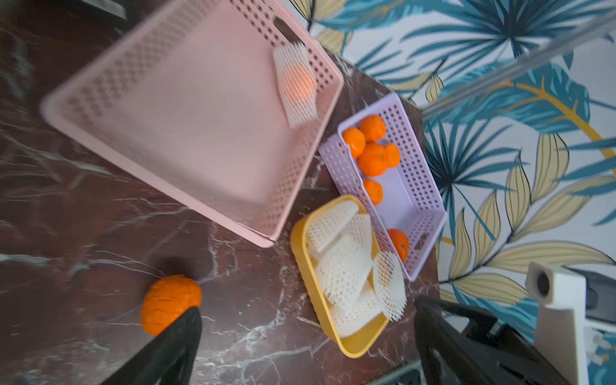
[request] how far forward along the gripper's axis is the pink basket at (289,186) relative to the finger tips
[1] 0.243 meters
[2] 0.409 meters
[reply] [1] 0.243 meters
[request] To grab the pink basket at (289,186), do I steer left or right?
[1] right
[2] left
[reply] [2] left
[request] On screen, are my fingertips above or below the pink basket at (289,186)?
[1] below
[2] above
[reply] [1] below
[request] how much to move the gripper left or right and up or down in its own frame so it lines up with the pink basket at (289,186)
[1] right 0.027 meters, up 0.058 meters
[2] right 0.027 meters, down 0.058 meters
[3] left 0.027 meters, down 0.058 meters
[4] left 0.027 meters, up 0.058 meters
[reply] [3] left 0.027 meters, down 0.058 meters
